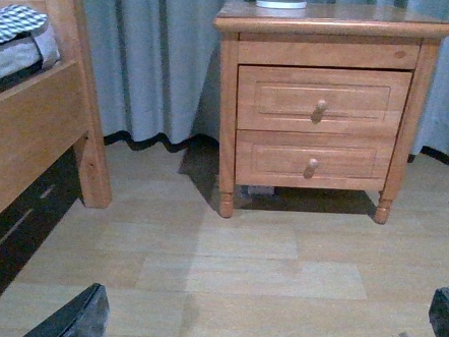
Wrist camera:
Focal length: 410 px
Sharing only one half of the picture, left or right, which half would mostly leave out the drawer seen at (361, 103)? left
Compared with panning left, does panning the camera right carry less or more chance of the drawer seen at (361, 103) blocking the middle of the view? more
